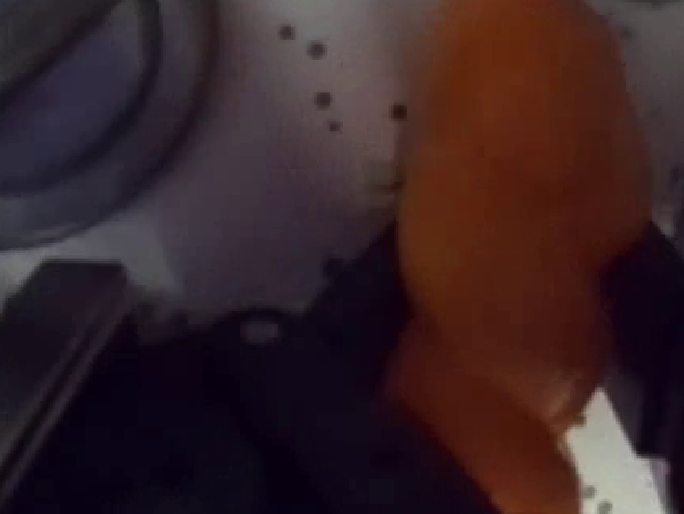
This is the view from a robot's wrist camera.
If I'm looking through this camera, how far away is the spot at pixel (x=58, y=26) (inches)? It's 5.6 in away.
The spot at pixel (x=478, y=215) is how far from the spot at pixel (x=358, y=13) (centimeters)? Around 3.7 cm, point to point.
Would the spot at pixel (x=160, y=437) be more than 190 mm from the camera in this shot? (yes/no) No.
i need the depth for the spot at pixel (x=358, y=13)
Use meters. Approximately 0.161 m.
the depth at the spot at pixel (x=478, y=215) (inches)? It's about 5.6 in away.
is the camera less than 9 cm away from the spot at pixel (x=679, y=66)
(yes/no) No.
